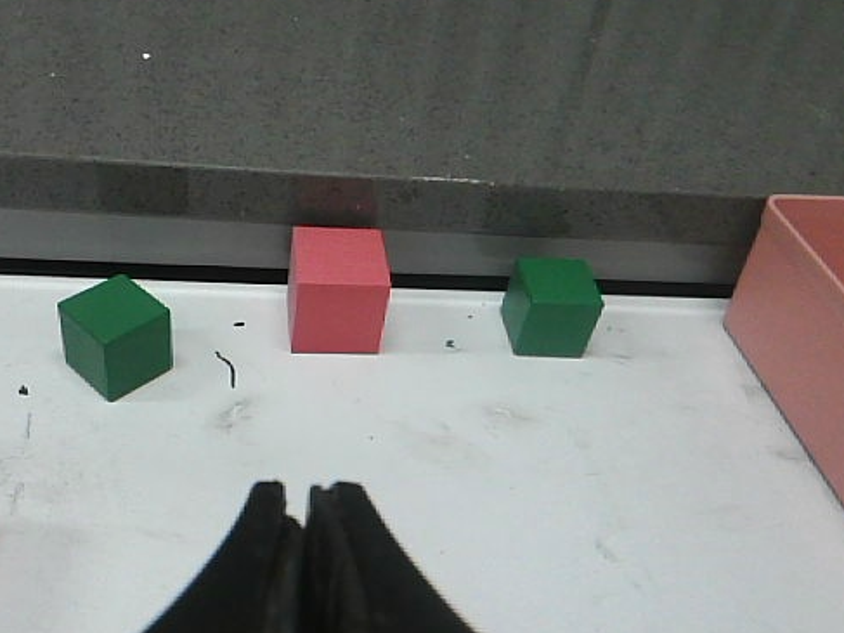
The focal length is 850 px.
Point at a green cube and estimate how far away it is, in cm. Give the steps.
Location: (116, 337)
Edges: (95, 287), (139, 385)
Span in pixels = sqrt((139 - 95)**2 + (385 - 287)**2) = 107 px
Actual span ~ 6.5 cm
Depth = focal length * actual span / span in pixels = 850 * 6.5 / 107 = 51.6 cm
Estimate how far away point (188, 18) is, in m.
0.703
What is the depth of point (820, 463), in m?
0.525
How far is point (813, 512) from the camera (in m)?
0.506
